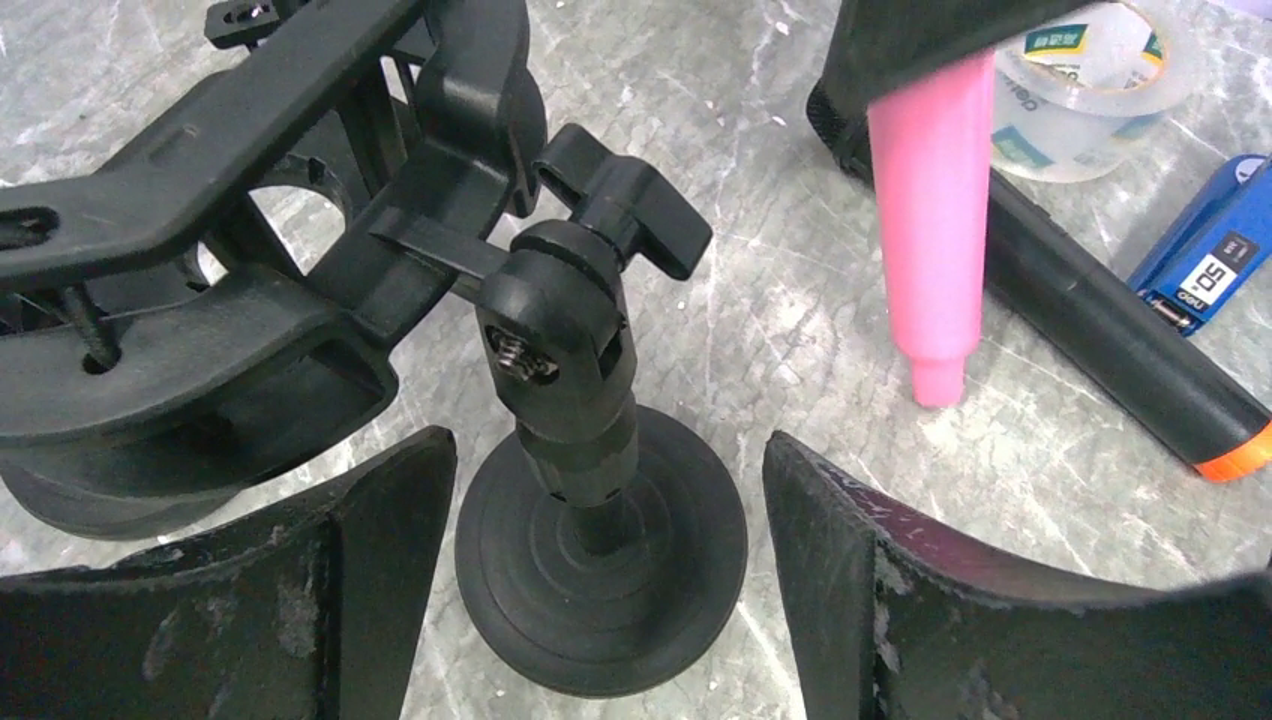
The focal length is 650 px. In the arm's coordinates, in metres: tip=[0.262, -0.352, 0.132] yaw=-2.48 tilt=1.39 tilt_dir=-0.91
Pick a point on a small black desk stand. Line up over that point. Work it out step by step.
Small black desk stand: pixel (578, 375)
Where the gripper would land: (607, 440)
Gap right in the picture ≈ -0.003 m
Gap up in the picture ≈ -0.014 m, ignoring height (the point only appears above the landing spot because of the viewpoint)
Picture right, in the arm's axes = (cos(yaw), sin(yaw)) = (cos(-2.48), sin(-2.48)) = (-0.789, -0.614)
Picture up, in the arm's axes = (-sin(yaw), cos(yaw)) = (0.614, -0.789)
Move = gap right * picture right + gap up * picture up = -0.003 * (-0.789, -0.614) + (-0.014) * (0.614, -0.789) = (-0.006, 0.013) m
Goal = tip + move = (0.262, -0.352) + (-0.006, 0.013) = (0.256, -0.339) m
Length of the move = sqrt((-0.006)^2 + 0.013^2) = 0.014 m
Already lined up (within 0.02 m)? 0.014 < 0.02, so yes
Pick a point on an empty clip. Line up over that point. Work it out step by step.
Empty clip: pixel (480, 105)
Where the gripper would land: (607, 440)
Gap right in the picture ≈ -0.018 m
Gap up in the picture ≈ 0.021 m
Picture right, in the arm's axes = (cos(yaw), sin(yaw)) = (cos(-2.48), sin(-2.48)) = (-0.789, -0.614)
Picture up, in the arm's axes = (-sin(yaw), cos(yaw)) = (0.614, -0.789)
Move = gap right * picture right + gap up * picture up = -0.018 * (-0.789, -0.614) + 0.021 * (0.614, -0.789) = (0.027, -0.006) m
Goal = tip + move = (0.262, -0.352) + (0.027, -0.006) = (0.289, -0.358) m
Length of the move = sqrt(0.027^2 + (-0.006)^2) = 0.028 m
Already lined up (within 0.02 m)? 0.028 >= 0.02, so no
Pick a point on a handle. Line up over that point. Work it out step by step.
Handle: pixel (938, 209)
Where the gripper would land: (607, 440)
Gap right in the picture ≈ 0.101 m
Gap up in the picture ≈ 0.085 m
Picture right, in the arm's axes = (cos(yaw), sin(yaw)) = (cos(-2.48), sin(-2.48)) = (-0.789, -0.614)
Picture up, in the arm's axes = (-sin(yaw), cos(yaw)) = (0.614, -0.789)
Move = gap right * picture right + gap up * picture up = 0.101 * (-0.789, -0.614) + 0.085 * (0.614, -0.789) = (-0.027, -0.129) m
Goal = tip + move = (0.262, -0.352) + (-0.027, -0.129) = (0.235, -0.481) m
Length of the move = sqrt((-0.027)^2 + (-0.129)^2) = 0.132 m
Already lined up (within 0.02 m)? 0.132 >= 0.02, so no
